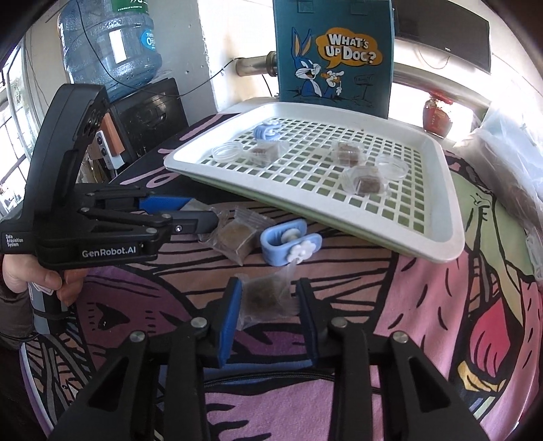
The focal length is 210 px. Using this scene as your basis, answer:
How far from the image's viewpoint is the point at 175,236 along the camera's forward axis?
0.18 m

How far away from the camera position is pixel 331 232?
0.549 ft

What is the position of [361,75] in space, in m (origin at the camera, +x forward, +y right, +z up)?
(0.308, 0.189, 0.314)

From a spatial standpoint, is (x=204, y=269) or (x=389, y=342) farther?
(x=204, y=269)

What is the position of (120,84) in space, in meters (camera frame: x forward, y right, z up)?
(0.286, -0.328, 0.320)

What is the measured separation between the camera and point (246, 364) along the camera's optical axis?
10.5cm

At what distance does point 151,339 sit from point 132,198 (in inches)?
5.38

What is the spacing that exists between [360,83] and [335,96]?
65 millimetres

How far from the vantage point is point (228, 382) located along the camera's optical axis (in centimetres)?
9.7

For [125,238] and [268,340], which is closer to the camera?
[125,238]

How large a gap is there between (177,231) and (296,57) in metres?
0.45

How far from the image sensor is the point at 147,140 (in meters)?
0.41

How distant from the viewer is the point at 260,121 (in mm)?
336

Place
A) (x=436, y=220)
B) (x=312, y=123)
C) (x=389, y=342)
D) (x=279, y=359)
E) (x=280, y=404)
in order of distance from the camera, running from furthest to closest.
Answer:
(x=312, y=123) → (x=436, y=220) → (x=279, y=359) → (x=280, y=404) → (x=389, y=342)

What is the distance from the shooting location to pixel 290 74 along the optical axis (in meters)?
0.37

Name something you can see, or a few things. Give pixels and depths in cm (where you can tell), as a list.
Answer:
- water bottle (109, 44)
- darker wrapped block (268, 299): 12.3 cm

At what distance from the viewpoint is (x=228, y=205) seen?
0.20 metres

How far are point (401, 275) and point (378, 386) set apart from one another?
83mm
